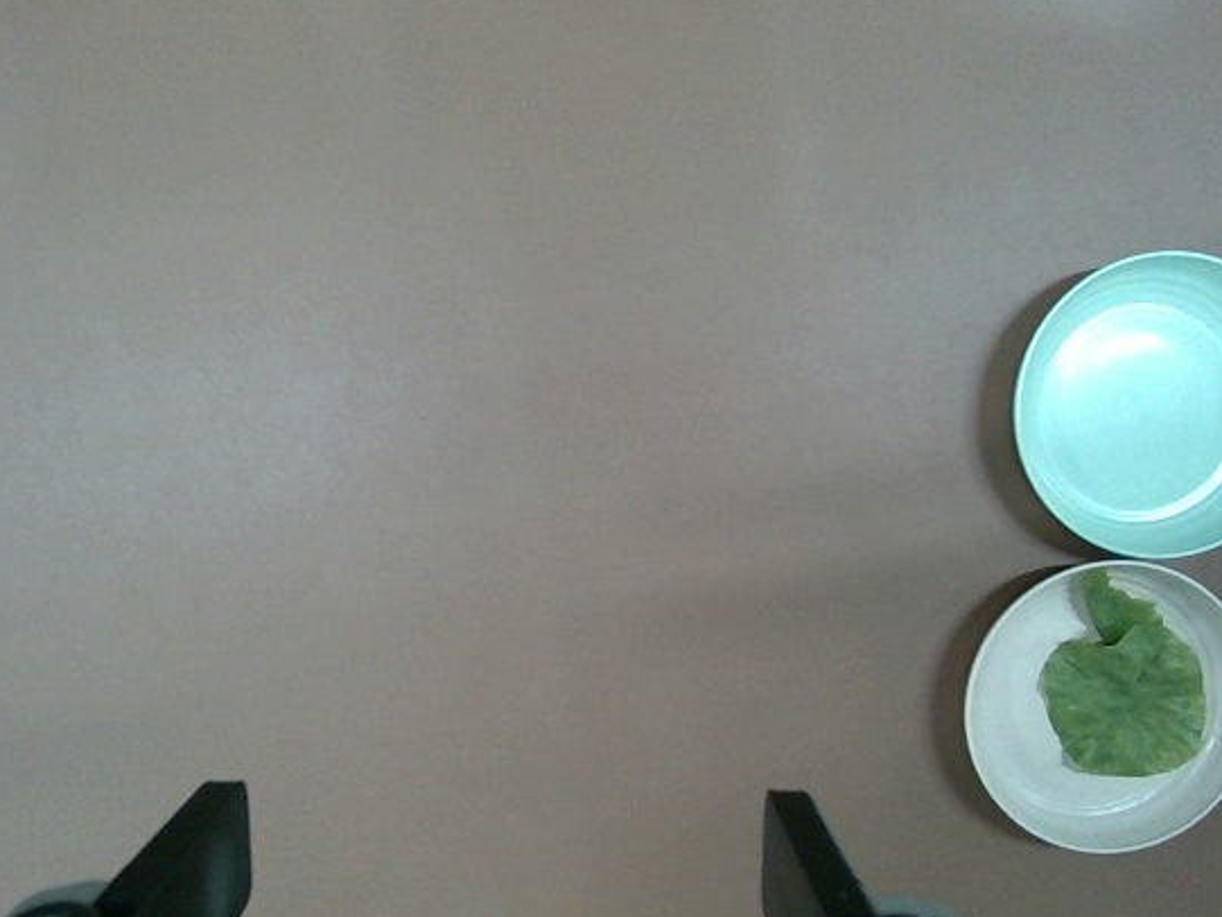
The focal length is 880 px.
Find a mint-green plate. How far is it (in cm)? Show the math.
Location: (1146, 407)
Endpoints: (1146, 256), (1146, 556)
Span in pixels = 556 - 256 = 300 px
True span ≈ 19.5 cm
Depth = focal length * true span / span in pixels = 880 * 19.5 / 300 = 57.2 cm
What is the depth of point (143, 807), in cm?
58.6
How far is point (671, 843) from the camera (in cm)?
59.6
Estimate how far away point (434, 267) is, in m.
0.566
